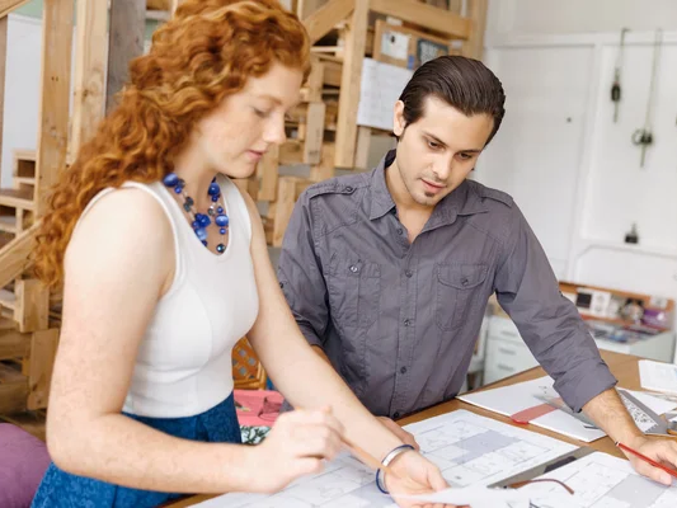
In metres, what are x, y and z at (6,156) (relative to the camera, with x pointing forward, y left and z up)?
(5.58, 2.39, 0.70)

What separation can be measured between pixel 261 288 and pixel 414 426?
480 millimetres

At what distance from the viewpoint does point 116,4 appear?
11.1 ft

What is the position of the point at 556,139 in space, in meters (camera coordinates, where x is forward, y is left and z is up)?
(4.87, -1.37, 0.72)

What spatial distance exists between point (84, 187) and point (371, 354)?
0.97m

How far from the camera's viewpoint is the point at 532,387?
1.99 meters

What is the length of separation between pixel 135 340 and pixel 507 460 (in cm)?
79

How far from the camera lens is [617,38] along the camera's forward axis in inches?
179

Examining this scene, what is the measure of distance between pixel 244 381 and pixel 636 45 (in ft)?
10.5

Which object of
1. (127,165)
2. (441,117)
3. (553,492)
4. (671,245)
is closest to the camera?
(127,165)

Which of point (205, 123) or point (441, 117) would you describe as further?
point (441, 117)

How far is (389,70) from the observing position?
13.8ft

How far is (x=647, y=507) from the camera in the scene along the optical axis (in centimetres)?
130

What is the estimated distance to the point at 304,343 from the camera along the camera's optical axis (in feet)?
4.63

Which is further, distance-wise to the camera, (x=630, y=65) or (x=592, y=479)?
(x=630, y=65)

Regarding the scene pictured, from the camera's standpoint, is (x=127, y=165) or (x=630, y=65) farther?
(x=630, y=65)

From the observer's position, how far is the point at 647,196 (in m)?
4.48

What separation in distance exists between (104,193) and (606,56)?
4.22 m

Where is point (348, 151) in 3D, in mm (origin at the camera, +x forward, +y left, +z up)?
(4082, -53, 539)

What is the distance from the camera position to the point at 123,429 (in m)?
0.96

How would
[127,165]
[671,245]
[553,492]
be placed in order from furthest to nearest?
[671,245]
[553,492]
[127,165]

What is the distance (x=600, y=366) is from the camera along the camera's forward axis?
5.69 ft

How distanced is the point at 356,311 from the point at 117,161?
91 centimetres
